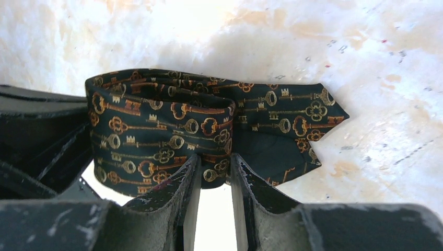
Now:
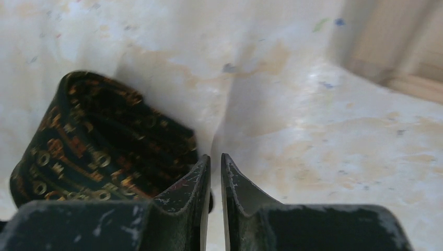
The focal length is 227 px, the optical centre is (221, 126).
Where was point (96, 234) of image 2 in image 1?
on the gripper
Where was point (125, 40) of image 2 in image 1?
[414, 100]
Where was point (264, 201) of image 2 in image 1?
on the gripper
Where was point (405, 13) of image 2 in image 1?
out of view
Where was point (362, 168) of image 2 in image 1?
out of view
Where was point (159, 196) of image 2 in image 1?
on the gripper
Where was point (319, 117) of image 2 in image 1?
out of view
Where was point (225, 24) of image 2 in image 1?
out of view
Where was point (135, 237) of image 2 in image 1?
on the gripper
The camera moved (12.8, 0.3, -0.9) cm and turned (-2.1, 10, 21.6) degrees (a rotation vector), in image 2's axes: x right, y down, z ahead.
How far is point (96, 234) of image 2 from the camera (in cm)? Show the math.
Same point in image 1: it moves with the camera, so can't triangulate
Depth by eye: about 3.0 cm
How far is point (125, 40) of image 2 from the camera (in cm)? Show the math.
Same point in image 1: (414, 100)
Lens distortion: small
Without the rotation = (414, 100) rotated by (2.1, -10, -21.6) degrees = (335, 40)
Shift in x = 335 - 125 = 210 px
Pixels from centre = 335 - 221 = 114 px
Depth = (focal length * move right - pixels from centre * move ahead) / shift = (227 * 12.8 - 114 * (-0.9)) / 210 = (2905.6 - (-102.6)) / 210 = 3008.2 / 210 = 14.3 cm
